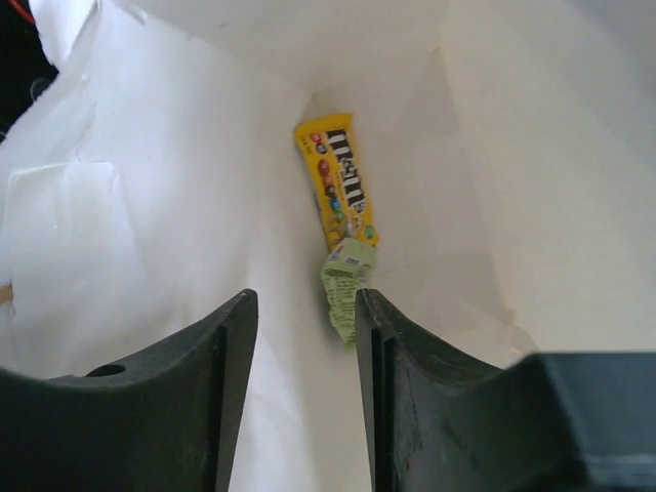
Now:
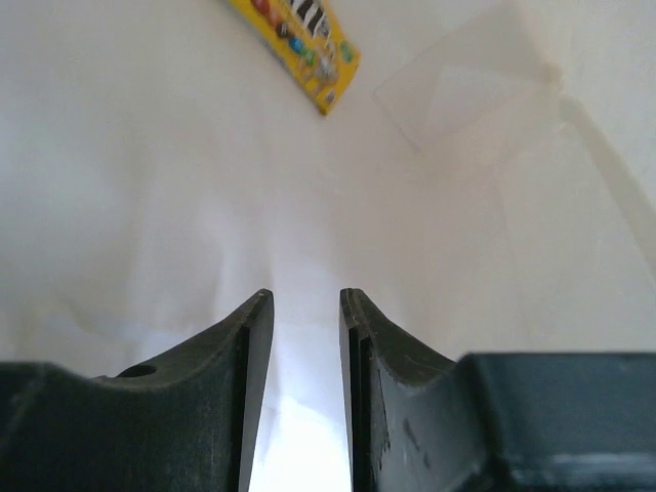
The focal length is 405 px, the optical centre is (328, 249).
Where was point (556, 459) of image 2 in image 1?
on the gripper
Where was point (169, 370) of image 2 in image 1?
on the gripper
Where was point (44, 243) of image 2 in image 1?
hidden
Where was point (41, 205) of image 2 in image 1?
hidden
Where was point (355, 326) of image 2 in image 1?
on the gripper
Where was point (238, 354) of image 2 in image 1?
on the gripper
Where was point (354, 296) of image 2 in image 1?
on the gripper
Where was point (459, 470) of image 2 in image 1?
on the gripper
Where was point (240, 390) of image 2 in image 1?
on the gripper
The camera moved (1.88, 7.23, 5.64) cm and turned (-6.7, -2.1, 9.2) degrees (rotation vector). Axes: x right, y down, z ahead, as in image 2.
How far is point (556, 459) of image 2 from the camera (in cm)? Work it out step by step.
In image 1: it moves with the camera, so can't triangulate
Depth: about 2.9 cm
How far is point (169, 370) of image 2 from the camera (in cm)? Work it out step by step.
In image 1: it moves with the camera, so can't triangulate
Depth: about 7.3 cm
